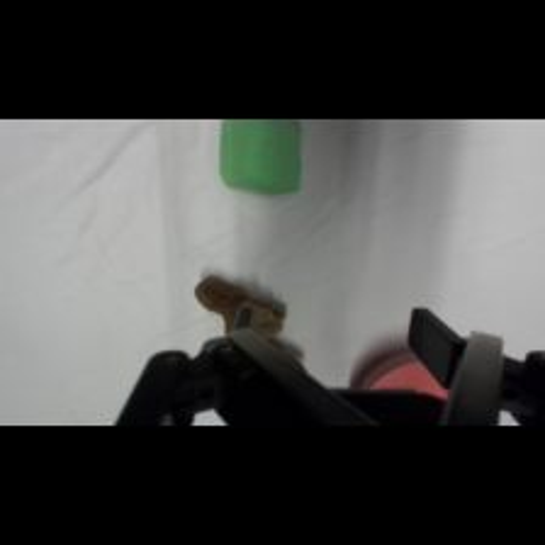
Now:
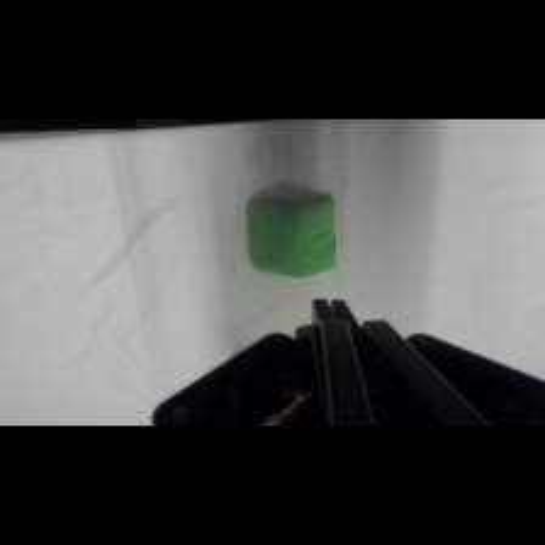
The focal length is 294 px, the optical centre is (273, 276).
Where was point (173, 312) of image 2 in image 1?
[148, 222]
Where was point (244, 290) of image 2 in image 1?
[214, 206]
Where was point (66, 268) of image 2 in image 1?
[56, 171]
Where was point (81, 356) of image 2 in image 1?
[62, 258]
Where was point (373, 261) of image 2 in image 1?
[335, 188]
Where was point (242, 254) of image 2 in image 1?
[213, 171]
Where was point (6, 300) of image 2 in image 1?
[1, 197]
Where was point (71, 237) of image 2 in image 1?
[63, 142]
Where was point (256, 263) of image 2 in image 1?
[225, 178]
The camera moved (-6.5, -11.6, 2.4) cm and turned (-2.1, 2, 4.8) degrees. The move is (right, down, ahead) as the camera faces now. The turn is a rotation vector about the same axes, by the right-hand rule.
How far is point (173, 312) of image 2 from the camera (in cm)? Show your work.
Same point in image 1: (148, 222)
Lens distortion: small
With the camera's turn undone = (148, 222) rotated by (2.1, -2, -4.8) degrees = (130, 221)
Shift in y = 221 - 312 = -91 px
Pixels from centre = 221 - 276 = -55 px
Depth = (focal length × move down - pixels from centre × move ahead) / shift = (294 × (-11.6) - (-55) × 2.4) / (-91) = (-3410.4 - (-132)) / (-91) = -3278.4 / (-91) = 36.0 cm
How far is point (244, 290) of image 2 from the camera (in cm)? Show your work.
Same point in image 1: (214, 206)
Lens distortion: small
With the camera's turn undone = (214, 206) rotated by (2.1, -2, -4.8) degrees = (196, 200)
Shift in y = 200 - 290 = -90 px
Pixels from centre = 200 - 276 = -76 px
Depth = (focal length × move down - pixels from centre × move ahead) / shift = (294 × (-11.6) - (-76) × 2.4) / (-90) = (-3410.4 - (-182.4)) / (-90) = -3228 / (-90) = 35.9 cm
